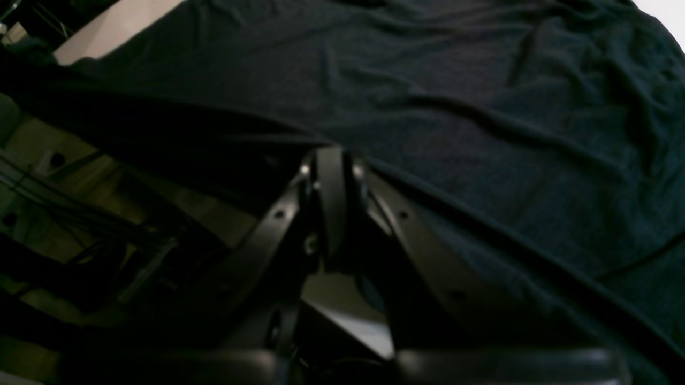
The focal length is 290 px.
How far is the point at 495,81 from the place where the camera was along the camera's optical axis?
9.48 inches

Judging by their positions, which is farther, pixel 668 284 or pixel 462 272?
pixel 668 284

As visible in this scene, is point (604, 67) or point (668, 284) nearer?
point (668, 284)

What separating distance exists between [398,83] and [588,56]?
14.8 cm

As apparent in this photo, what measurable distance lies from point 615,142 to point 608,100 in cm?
3.7

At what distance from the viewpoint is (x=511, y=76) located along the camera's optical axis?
0.784 ft

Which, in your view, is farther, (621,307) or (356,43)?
(356,43)

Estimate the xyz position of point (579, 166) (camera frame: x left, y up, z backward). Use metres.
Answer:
(-0.149, 0.017, -0.184)

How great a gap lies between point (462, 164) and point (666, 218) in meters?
0.11

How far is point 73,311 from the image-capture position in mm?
1049

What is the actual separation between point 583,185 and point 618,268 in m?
0.05

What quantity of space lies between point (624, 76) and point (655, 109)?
0.03 m

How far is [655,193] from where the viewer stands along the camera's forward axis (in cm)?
16.7

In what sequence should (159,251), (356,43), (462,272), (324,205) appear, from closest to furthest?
(462,272), (324,205), (356,43), (159,251)

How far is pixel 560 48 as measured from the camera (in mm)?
239

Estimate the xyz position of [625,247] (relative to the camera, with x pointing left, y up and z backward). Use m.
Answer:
(-0.152, -0.029, -0.156)

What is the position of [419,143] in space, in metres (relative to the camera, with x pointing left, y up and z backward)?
(-0.057, 0.037, -0.219)

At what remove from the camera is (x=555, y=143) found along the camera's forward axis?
193 mm

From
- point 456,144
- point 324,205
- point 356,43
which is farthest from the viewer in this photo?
point 356,43

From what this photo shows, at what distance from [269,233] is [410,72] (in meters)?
0.24

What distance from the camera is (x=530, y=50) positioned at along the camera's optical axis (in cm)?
24.6

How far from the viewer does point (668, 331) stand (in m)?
0.14

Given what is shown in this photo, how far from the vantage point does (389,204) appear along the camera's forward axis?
0.274ft
